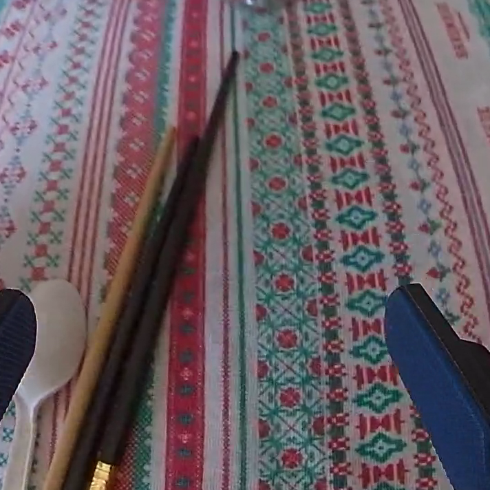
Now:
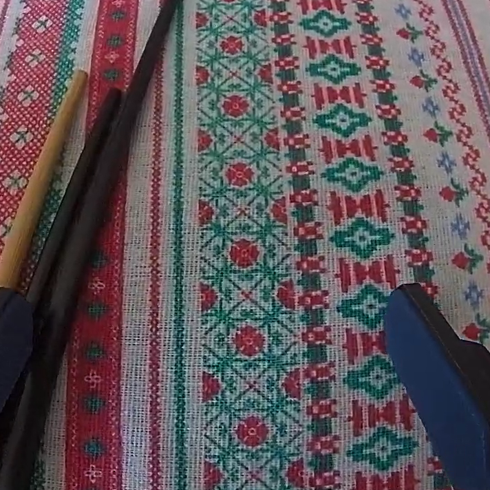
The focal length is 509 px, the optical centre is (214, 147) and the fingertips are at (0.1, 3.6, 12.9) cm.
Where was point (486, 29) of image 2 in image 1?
[450, 70]
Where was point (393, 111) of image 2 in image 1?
[379, 135]
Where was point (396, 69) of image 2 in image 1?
[381, 107]
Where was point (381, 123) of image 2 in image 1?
[370, 145]
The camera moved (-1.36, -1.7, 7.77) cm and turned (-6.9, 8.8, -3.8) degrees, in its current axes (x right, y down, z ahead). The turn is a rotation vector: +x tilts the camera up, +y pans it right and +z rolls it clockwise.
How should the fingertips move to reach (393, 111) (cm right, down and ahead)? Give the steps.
In image 1: (379, 135)
Lens distortion: small
With the camera's turn undone = (379, 135) rotated by (6.9, -8.8, 3.8) degrees = (300, 83)
Shift in x = 300 − 393 = -93 px
Pixels from centre = 300 − 214 = 86 px
Depth = (focal length × move right − pixels from centre × move ahead) ÷ shift = (509 × (-1.36) − 86 × 7.77) ÷ (-93) = (-692.24 − 668.22) ÷ (-93) = -1360.46 ÷ (-93) = 14.6 cm
Right of the camera ≈ 5.4 cm
Down from the camera ≈ -1.1 cm
Offset = (right, down, depth) − fingertips = (5.4, -1.1, 14.6) − (0.1, 3.6, 12.9) = (5.3, -4.7, 1.7) cm
Between the fingers? no
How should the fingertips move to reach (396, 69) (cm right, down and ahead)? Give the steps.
In image 1: (381, 107)
Lens distortion: large, but it mostly cancels out here
With the camera's turn undone = (381, 107) rotated by (6.9, -8.8, 3.8) degrees = (304, 56)
Shift in x = 304 − 396 = -92 px
Pixels from centre = 304 − 214 = 90 px
Depth = (focal length × move right − pixels from centre × move ahead) ÷ shift = (509 × (-1.36) − 90 × 7.77) ÷ (-92) = (-692.24 − 699.3) ÷ (-92) = -1391.54 ÷ (-92) = 15.1 cm
Right of the camera ≈ 5.7 cm
Down from the camera ≈ -2.4 cm
Offset = (right, down, depth) − fingertips = (5.7, -2.4, 15.1) − (0.1, 3.6, 12.9) = (5.6, -6.0, 2.2) cm
Between the fingers? no
